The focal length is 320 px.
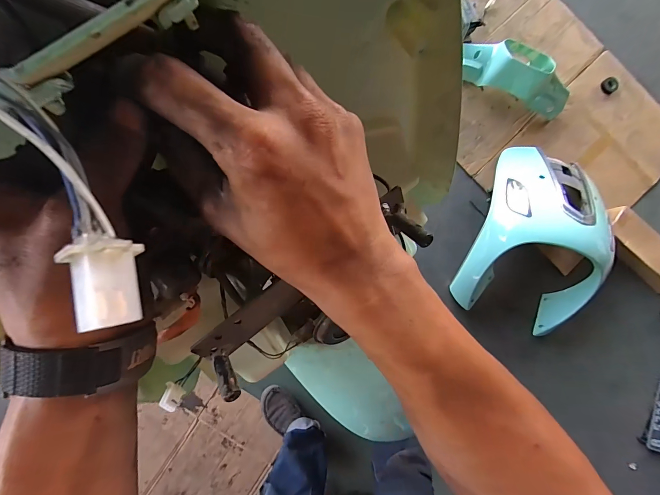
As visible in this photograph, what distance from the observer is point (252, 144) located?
11.1 centimetres

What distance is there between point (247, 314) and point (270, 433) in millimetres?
990

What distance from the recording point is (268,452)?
1.043 meters

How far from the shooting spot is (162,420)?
102.1 centimetres

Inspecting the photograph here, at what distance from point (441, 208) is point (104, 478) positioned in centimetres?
113.6

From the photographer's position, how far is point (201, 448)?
101.5 cm

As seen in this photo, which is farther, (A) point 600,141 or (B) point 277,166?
(A) point 600,141

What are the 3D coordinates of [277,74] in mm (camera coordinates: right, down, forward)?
(-20, -68, 124)

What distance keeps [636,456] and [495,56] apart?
4.881ft

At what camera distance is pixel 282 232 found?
0.134 meters

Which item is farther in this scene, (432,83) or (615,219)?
(615,219)

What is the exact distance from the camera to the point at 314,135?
0.124 m

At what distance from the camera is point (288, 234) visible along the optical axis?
0.135 meters

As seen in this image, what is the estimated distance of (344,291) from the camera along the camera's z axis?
15.5 cm

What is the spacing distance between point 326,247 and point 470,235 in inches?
41.66

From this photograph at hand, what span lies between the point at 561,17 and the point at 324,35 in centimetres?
148.3

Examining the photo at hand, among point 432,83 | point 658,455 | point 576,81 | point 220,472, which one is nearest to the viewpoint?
point 432,83

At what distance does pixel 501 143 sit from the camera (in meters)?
1.197

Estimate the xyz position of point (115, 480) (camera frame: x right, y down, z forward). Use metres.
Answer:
(-0.115, 0.125, 0.170)

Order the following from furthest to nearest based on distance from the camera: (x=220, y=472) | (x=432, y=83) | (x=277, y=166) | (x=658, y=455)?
(x=658, y=455) → (x=220, y=472) → (x=432, y=83) → (x=277, y=166)

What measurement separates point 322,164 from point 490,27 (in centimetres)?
149.9

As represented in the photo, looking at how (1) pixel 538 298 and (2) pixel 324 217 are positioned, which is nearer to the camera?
(2) pixel 324 217

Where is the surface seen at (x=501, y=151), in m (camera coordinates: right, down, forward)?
(0.632, -0.352, 1.168)
